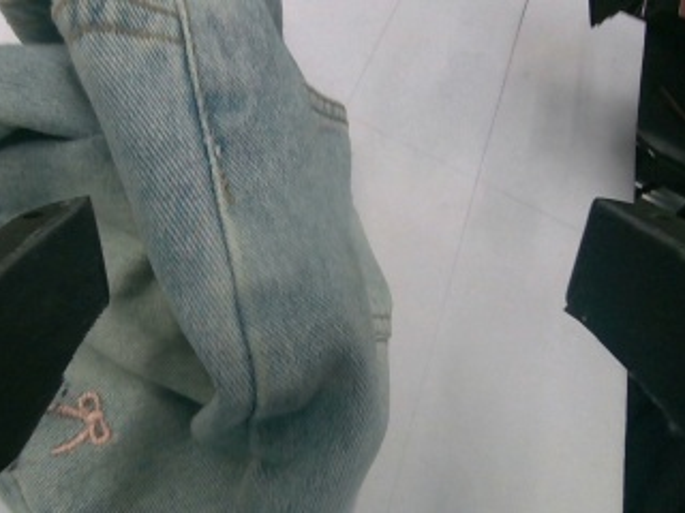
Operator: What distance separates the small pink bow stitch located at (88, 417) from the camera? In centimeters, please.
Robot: Somewhere near 13.0 centimeters.
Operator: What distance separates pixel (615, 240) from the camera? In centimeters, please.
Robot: Somewhere near 8.3 centimeters.
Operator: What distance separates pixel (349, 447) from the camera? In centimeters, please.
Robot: Somewhere near 11.9 centimeters.
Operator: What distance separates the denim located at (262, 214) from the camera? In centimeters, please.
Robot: Somewhere near 10.7 centimeters.
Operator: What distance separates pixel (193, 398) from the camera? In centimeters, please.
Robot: Somewhere near 13.5 centimeters.
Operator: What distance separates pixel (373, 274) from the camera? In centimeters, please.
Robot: Somewhere near 17.9 centimeters.
